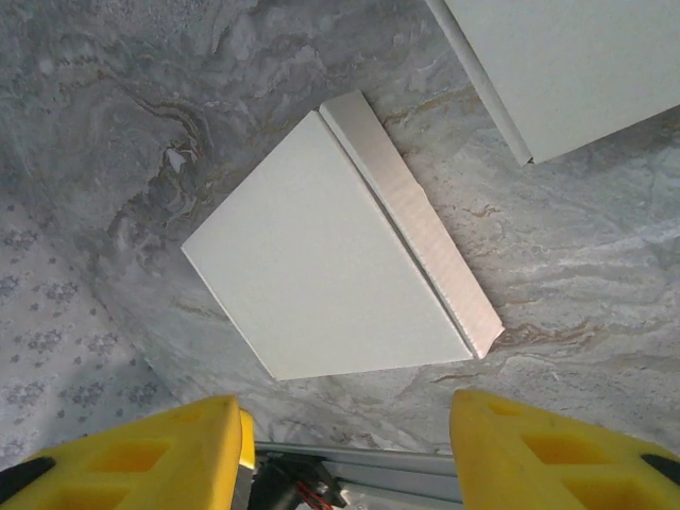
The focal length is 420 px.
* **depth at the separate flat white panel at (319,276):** 22.2 cm.
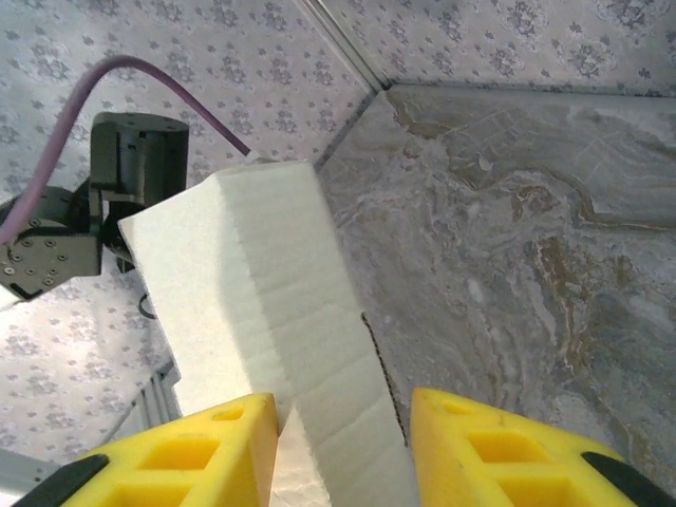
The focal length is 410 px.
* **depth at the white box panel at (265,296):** 9.9 cm.
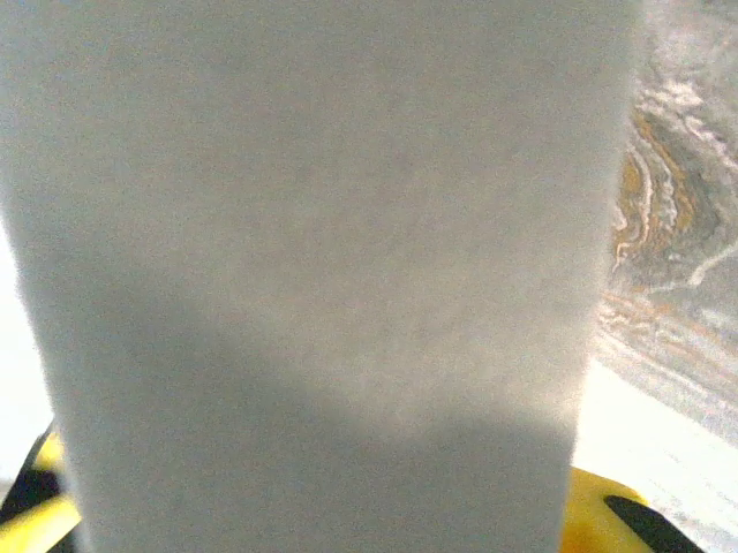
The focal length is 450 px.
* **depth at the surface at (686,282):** 9.6 cm.
